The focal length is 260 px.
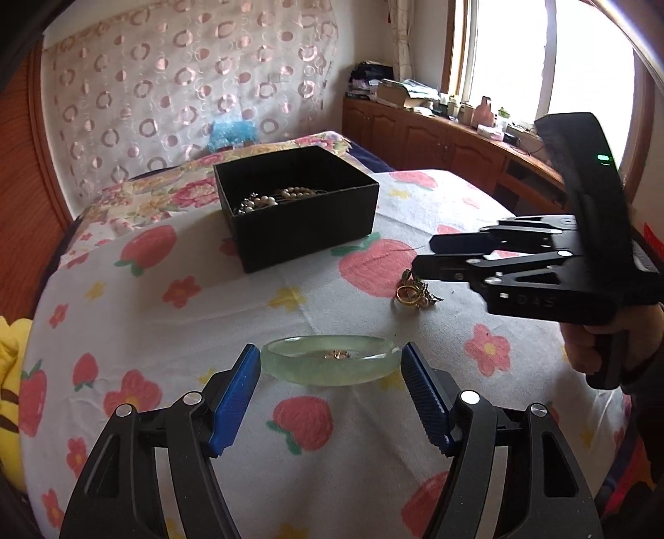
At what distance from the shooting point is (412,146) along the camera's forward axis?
1457mm

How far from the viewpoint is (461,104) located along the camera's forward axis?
50.54 inches

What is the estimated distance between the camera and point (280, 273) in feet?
0.681

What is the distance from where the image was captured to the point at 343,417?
0.131 meters

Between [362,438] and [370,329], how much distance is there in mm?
76

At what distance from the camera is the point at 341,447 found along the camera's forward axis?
119mm

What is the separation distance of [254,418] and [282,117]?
215.1 centimetres

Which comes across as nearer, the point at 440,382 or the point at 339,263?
the point at 440,382

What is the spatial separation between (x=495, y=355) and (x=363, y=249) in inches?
5.81

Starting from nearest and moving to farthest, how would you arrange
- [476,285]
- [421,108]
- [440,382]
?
1. [440,382]
2. [476,285]
3. [421,108]

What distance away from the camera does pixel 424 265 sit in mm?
169

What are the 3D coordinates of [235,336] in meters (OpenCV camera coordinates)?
(-0.066, 0.038, 0.164)

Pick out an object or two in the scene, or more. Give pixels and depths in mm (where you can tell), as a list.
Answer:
- small gold earring [341,354]
- black box [307,232]: 207 mm
- wooden cabinet [435,137]: 1268 mm

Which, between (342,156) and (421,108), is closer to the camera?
(342,156)

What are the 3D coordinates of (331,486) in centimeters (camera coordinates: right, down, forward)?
(0.0, 10.7, 10.2)

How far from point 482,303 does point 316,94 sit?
2.174 m

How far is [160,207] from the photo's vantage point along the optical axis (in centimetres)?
81.9

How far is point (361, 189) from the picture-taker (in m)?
0.202
